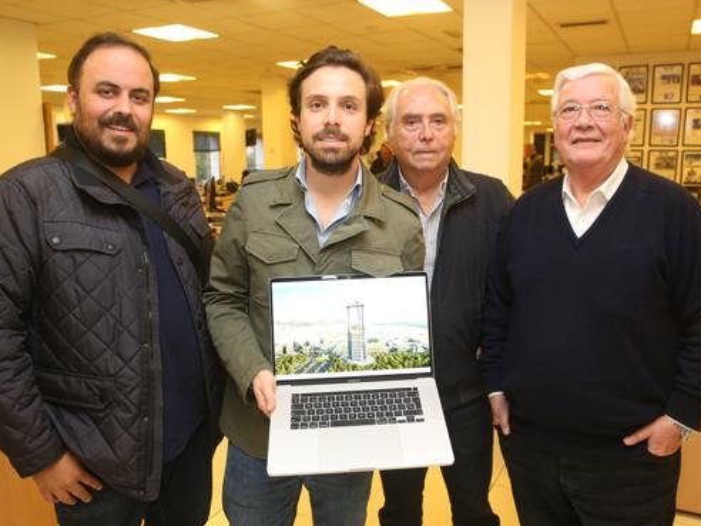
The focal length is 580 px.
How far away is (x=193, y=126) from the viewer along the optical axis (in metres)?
18.8

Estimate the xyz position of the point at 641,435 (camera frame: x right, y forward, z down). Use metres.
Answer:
(0.72, 1.38, 0.42)

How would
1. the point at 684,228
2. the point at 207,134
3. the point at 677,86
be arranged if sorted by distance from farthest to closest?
the point at 207,134
the point at 677,86
the point at 684,228

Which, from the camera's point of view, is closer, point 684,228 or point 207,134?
point 684,228

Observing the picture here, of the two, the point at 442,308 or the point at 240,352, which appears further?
the point at 442,308

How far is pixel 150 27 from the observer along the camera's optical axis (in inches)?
257

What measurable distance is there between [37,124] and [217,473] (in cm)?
529

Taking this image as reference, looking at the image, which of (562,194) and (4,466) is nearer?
(562,194)

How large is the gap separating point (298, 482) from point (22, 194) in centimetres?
96

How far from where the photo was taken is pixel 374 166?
6.04 meters

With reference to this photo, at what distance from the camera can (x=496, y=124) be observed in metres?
4.22

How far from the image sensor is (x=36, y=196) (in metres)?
1.31

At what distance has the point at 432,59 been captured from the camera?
859 centimetres

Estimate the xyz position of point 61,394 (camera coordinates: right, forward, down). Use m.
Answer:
(-0.66, 1.35, 0.30)

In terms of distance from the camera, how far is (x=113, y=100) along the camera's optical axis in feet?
4.68

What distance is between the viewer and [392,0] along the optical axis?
5408mm

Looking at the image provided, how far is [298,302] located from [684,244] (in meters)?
0.92

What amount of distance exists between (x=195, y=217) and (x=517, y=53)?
11.3ft

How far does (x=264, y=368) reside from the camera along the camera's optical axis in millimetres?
1361

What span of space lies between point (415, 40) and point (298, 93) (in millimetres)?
6253

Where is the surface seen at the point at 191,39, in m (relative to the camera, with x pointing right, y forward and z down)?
(-1.93, 7.11, -2.72)

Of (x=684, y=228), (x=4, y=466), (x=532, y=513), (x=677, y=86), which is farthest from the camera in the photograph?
(x=677, y=86)

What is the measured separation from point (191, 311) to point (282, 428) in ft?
1.38
